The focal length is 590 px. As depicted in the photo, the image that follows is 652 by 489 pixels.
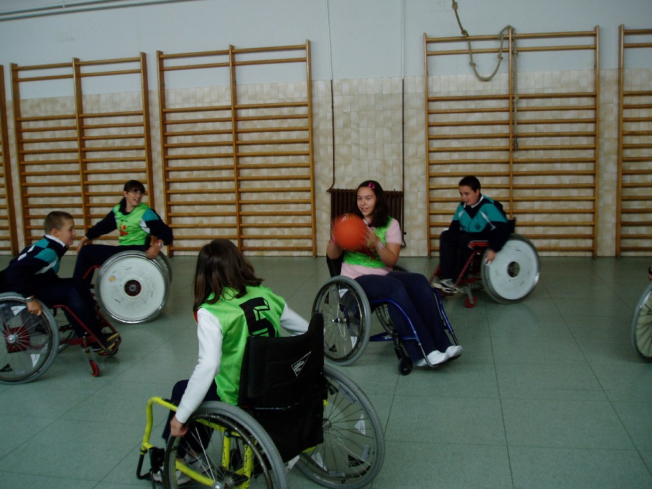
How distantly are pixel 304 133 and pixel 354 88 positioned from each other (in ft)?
2.30

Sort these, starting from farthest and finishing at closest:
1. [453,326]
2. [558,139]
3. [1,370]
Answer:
1. [558,139]
2. [453,326]
3. [1,370]

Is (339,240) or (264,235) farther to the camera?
(264,235)

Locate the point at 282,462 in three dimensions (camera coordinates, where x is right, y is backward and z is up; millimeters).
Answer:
(-119, -1623, -596)

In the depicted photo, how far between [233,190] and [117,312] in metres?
2.77

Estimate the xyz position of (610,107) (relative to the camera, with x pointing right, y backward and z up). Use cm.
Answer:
(278, -580, 134)

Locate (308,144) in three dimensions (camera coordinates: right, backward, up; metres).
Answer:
(-0.19, -6.33, 1.06)

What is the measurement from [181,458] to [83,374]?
1511 mm

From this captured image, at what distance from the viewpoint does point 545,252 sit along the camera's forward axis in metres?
5.98

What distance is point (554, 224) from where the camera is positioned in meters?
5.91

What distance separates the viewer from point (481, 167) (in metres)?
6.00

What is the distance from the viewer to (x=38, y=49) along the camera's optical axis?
677 cm

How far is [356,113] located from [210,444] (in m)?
4.56

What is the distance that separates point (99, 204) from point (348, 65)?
3.16 metres

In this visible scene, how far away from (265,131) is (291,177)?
0.57m

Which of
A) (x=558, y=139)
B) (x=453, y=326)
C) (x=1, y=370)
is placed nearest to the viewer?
(x=1, y=370)

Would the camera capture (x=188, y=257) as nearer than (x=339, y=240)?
No

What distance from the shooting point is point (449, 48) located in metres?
5.91

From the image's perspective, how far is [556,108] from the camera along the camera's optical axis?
5.76 meters

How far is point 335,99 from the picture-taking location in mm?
6230

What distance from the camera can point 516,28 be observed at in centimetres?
578

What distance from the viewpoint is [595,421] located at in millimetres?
2373
